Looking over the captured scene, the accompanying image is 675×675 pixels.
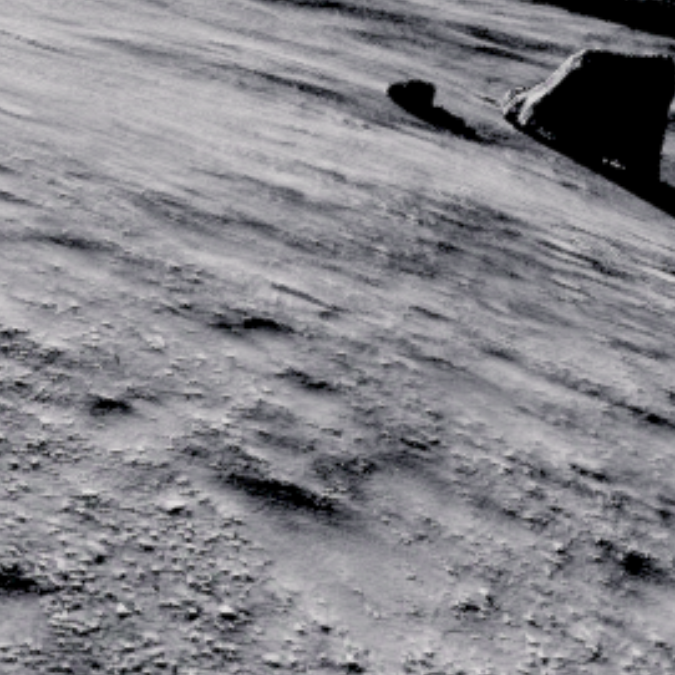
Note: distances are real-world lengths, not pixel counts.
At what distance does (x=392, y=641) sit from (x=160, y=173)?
377 inches

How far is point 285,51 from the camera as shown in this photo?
42.4m

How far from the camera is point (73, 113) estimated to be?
48.4 feet

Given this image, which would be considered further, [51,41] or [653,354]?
[51,41]

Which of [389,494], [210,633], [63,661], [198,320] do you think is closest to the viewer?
[63,661]

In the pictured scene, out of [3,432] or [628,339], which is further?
[628,339]

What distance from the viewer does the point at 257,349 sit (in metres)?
7.93

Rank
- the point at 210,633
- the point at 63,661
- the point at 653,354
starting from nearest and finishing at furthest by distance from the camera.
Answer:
1. the point at 63,661
2. the point at 210,633
3. the point at 653,354

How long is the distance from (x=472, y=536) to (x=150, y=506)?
2.84 meters

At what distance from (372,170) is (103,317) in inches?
570

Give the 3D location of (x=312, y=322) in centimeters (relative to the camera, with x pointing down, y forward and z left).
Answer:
(-21, 920, 32)

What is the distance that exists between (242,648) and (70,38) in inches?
1047

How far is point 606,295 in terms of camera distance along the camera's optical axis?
17384 mm

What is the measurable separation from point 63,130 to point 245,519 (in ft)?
31.8

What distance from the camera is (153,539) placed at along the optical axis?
488cm

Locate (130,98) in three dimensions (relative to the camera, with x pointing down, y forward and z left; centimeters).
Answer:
(-595, 1882, 516)

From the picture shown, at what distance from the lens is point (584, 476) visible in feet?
28.6

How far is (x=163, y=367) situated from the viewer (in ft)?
22.5

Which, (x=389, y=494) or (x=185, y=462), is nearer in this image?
(x=185, y=462)

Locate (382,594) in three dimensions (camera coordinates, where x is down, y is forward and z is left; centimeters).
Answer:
(167, 555, -26)

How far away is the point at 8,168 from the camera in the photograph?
9.67m

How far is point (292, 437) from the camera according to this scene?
6.84m

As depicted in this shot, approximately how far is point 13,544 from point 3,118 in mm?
9725
